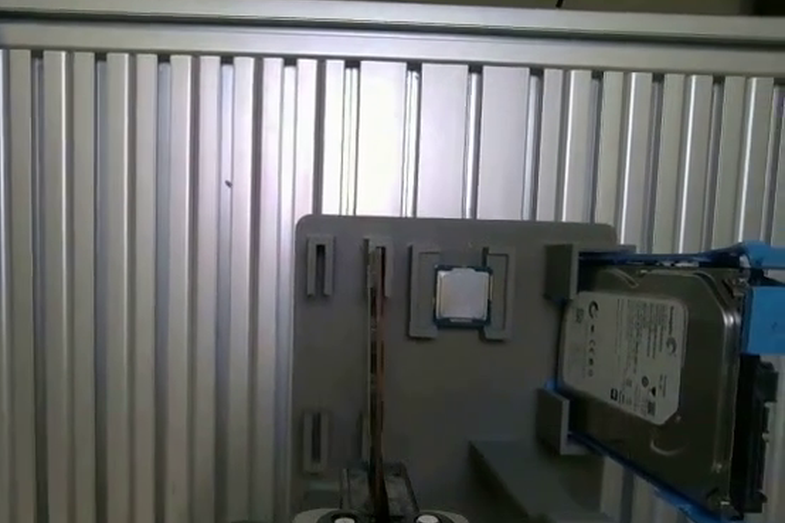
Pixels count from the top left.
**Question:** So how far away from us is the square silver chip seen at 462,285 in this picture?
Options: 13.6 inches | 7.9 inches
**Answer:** 13.6 inches

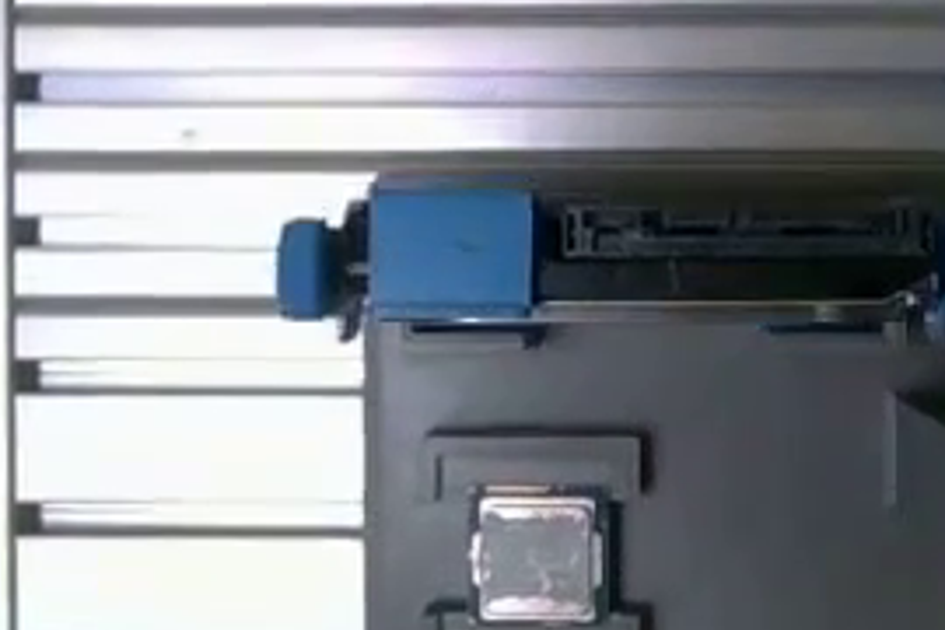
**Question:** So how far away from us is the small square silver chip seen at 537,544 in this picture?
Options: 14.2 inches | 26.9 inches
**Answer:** 14.2 inches

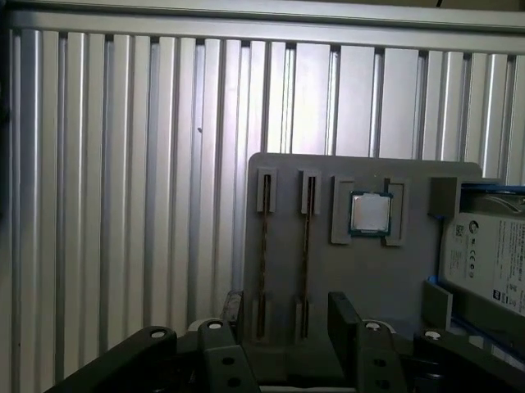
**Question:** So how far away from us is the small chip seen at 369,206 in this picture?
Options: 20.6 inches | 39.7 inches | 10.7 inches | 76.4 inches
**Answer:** 10.7 inches

